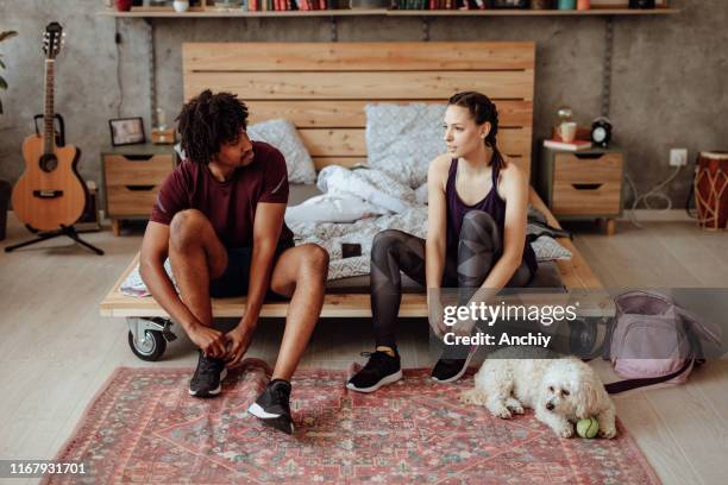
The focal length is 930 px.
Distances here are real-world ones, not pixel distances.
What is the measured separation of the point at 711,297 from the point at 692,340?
2.09ft

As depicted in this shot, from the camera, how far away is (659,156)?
4871mm

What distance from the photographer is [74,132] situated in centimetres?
482

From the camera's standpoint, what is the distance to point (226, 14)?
4.48 m

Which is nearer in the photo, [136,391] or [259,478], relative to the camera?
[259,478]

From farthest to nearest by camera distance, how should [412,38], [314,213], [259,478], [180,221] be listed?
[412,38]
[314,213]
[180,221]
[259,478]

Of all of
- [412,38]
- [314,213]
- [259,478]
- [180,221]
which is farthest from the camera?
[412,38]

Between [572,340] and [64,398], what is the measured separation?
5.36 feet

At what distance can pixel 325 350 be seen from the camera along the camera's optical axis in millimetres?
3156

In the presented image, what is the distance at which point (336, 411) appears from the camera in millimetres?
2678

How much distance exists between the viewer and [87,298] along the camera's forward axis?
12.1ft

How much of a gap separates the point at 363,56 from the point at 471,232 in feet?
6.78

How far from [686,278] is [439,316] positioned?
1556mm

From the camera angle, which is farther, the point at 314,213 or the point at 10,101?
the point at 10,101

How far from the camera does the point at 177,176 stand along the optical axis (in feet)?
9.25

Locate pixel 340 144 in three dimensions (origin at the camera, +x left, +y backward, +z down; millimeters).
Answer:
(118, -4723, -499)

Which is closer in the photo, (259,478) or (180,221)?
(259,478)

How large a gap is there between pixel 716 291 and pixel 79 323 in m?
2.47

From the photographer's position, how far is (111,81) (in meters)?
4.76

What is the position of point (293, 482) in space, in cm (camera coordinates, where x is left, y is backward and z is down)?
(18, -230, 59)

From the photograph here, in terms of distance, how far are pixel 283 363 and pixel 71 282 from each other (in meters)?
1.60

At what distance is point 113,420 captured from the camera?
262 cm

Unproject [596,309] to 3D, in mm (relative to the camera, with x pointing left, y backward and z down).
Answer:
(-764, -3051, 221)
